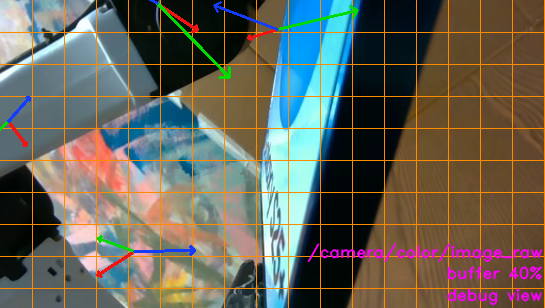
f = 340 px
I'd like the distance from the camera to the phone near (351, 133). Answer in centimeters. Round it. The camera is 4 cm from the phone near (351, 133).
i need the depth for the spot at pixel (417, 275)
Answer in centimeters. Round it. That's 41 cm.
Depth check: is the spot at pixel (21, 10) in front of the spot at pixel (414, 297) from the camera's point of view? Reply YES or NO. NO
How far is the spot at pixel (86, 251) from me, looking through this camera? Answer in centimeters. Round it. Depth: 117 cm.
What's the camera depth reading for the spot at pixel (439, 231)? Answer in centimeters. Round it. Roughly 43 cm.
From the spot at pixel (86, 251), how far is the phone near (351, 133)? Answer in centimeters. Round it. Somewhere around 137 cm.
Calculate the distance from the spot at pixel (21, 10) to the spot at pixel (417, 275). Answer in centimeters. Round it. Somewhere around 99 cm.
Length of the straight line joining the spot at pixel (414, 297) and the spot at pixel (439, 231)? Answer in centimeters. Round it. Roughly 9 cm.
